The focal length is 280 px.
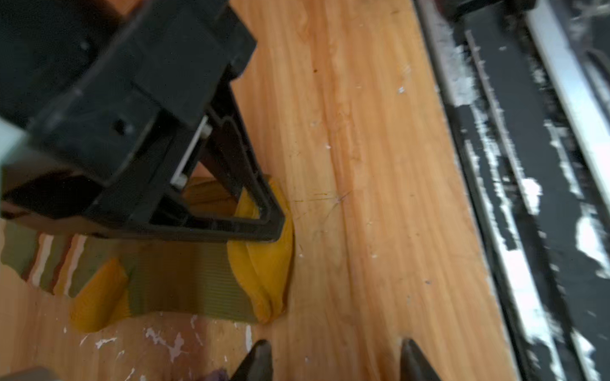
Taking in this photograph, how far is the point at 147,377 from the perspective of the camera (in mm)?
203

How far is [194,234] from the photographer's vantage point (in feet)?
0.355

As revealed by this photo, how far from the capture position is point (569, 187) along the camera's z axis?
121 millimetres

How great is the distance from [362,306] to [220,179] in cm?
9.7

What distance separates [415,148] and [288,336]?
12.3cm

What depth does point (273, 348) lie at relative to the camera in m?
0.166

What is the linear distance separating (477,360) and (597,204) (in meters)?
0.084

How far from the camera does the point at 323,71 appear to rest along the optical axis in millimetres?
195

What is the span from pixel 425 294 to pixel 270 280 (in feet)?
0.261

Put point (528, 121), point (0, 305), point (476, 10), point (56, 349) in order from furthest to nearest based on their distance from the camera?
point (0, 305), point (56, 349), point (476, 10), point (528, 121)

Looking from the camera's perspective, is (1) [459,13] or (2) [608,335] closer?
(2) [608,335]

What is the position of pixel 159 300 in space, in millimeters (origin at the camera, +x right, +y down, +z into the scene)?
(-100, 71, 209)

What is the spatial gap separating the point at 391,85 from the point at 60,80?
0.150 meters

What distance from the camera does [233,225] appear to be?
12.7 centimetres

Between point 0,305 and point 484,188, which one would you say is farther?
point 0,305

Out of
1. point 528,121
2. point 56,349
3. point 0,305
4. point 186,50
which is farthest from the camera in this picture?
point 0,305

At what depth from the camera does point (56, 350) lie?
0.252 metres

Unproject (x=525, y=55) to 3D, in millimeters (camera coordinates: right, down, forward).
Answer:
(119, -68, 142)

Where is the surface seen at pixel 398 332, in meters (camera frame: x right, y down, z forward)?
(0.047, 0.066, 0.137)

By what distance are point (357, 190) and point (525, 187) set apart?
0.275 ft

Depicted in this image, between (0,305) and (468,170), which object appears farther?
(0,305)

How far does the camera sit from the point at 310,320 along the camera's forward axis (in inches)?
6.27

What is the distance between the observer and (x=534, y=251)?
0.400 feet
